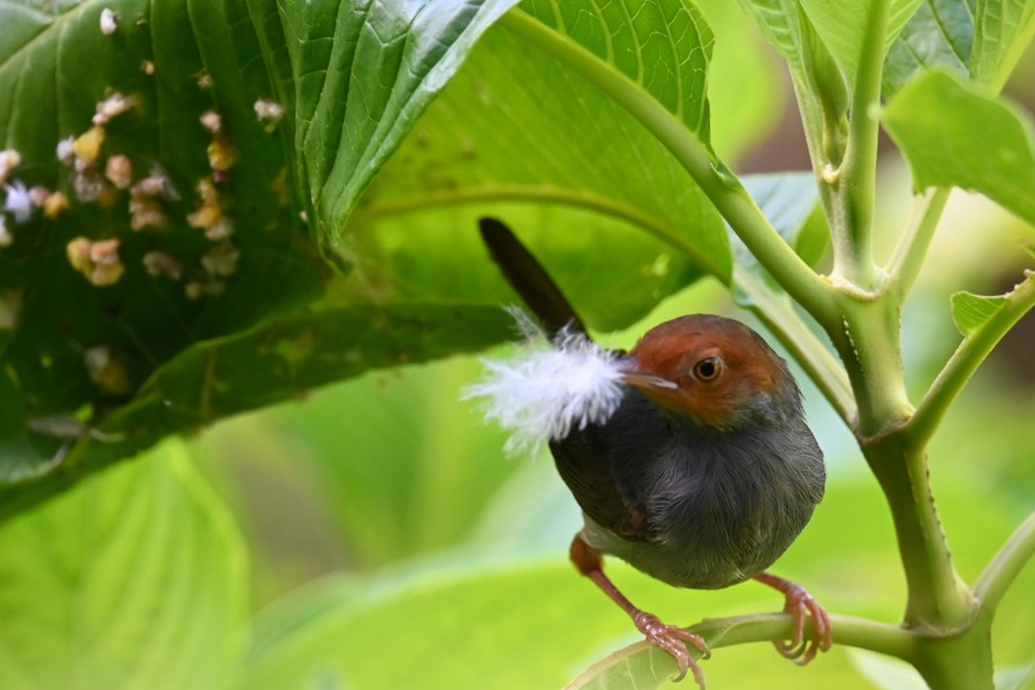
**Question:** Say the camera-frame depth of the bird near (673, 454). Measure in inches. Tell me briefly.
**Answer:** Somewhere near 12.4 inches.

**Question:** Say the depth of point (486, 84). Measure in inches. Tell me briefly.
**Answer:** Somewhere near 12.4 inches.

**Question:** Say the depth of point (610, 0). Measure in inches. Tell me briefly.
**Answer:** Somewhere near 11.1 inches.

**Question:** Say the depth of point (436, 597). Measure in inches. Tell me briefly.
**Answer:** Somewhere near 16.3 inches.

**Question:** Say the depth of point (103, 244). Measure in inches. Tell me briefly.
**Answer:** Somewhere near 12.2 inches.

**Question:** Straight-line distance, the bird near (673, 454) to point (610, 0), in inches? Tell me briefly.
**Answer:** The distance is about 3.1 inches.

